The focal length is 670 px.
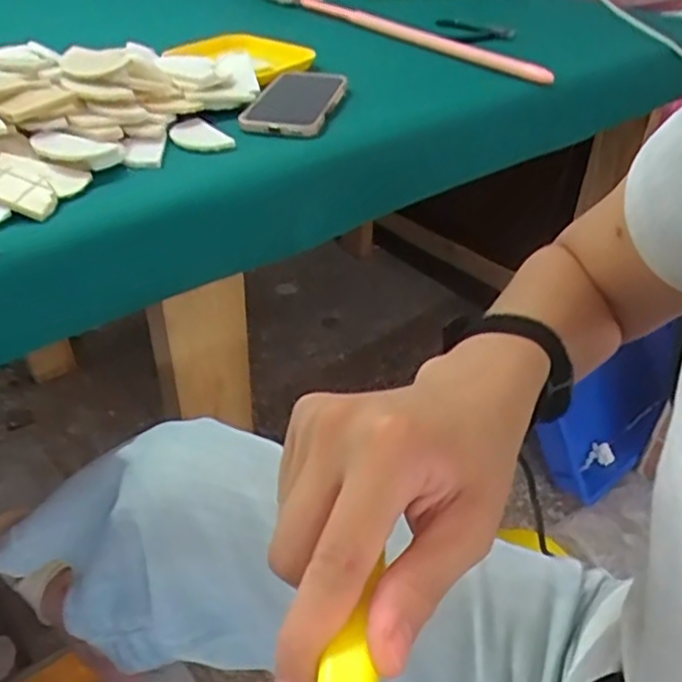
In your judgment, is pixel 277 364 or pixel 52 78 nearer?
pixel 52 78

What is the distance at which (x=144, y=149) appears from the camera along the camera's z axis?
580 millimetres

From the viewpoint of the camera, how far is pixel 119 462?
0.476 meters

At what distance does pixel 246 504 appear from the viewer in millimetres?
442

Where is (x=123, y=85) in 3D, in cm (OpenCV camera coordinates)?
(-19.4, -22.8, 59.6)

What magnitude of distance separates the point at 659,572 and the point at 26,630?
98.6cm

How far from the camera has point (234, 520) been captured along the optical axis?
43.7 centimetres

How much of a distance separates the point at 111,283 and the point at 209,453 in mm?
151

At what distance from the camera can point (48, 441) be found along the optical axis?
1.172m

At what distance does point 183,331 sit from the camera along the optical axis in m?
0.622

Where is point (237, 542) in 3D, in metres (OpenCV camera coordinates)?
(-0.068, 0.132, 0.436)

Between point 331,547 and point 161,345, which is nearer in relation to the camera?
point 331,547

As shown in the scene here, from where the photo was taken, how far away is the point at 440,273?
157.6 centimetres

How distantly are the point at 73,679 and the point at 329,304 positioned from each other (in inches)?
36.30

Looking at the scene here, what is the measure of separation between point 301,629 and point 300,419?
7.9cm

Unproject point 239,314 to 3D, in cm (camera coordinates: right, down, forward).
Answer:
(-10.3, -2.7, 67.7)

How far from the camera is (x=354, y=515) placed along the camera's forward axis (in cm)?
19.9

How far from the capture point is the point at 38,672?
725 mm

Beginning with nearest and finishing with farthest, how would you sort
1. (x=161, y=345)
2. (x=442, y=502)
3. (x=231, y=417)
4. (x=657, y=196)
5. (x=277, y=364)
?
(x=442, y=502) → (x=657, y=196) → (x=161, y=345) → (x=231, y=417) → (x=277, y=364)

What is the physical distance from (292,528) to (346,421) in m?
0.039

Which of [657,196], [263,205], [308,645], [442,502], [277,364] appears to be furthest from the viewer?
[277,364]

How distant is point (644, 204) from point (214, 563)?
1.092 feet

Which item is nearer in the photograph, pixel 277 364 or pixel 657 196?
pixel 657 196
